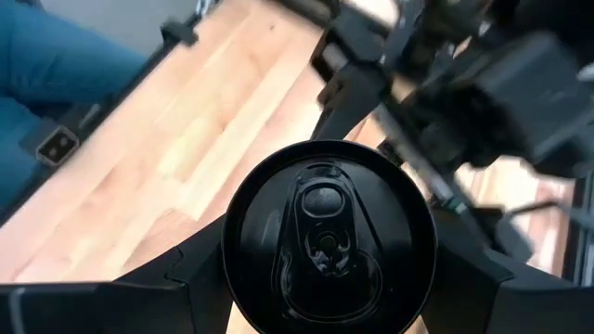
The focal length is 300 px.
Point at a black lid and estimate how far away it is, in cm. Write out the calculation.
Position in the image: (330, 244)
Edge pixels: (223, 237), (434, 237)
Span in the image = 434 − 223 = 211 px
True span ≈ 5.7 cm
Distance from the camera = focal length × true span ÷ span in the image = 300 × 5.7 ÷ 211 = 8.1 cm
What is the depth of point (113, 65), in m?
0.677
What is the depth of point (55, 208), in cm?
38.2
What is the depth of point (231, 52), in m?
0.519
